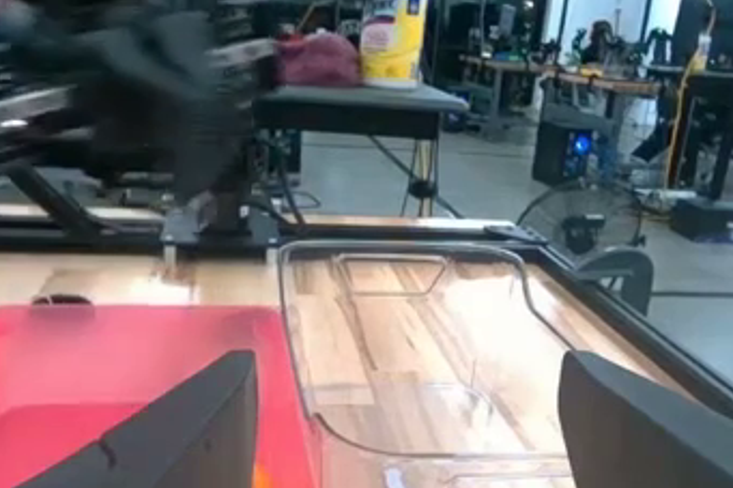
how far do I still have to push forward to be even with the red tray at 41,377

approx. 29.3 cm

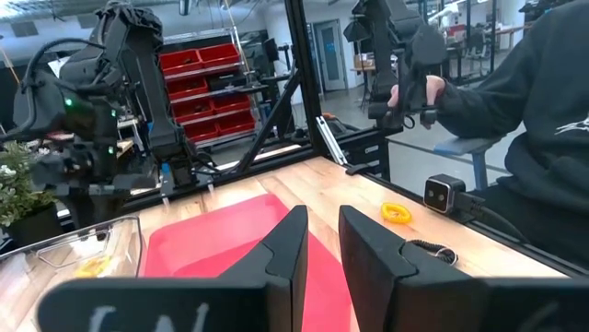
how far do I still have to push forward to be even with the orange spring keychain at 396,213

approx. 32.8 cm

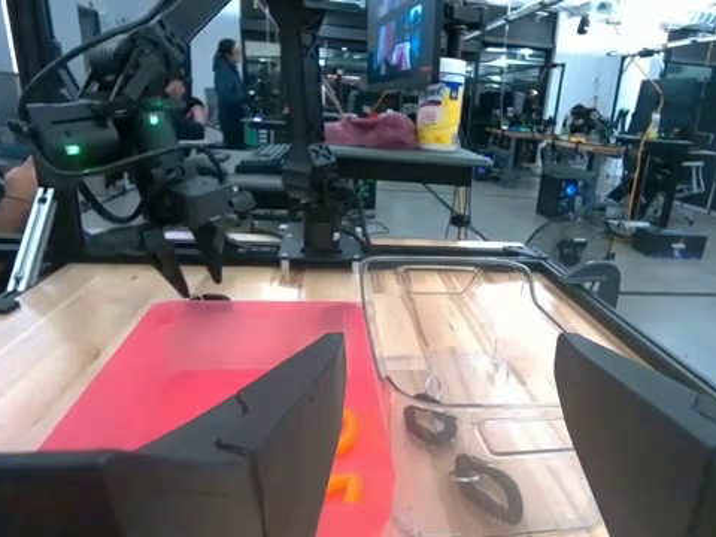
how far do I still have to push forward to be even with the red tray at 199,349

approx. 29.3 cm

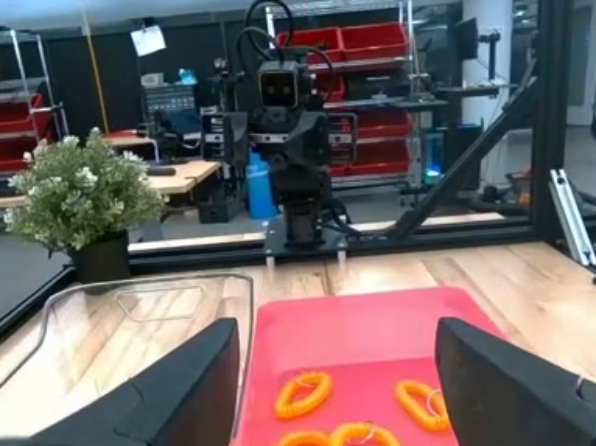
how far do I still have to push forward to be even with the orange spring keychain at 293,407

approx. 24.6 cm

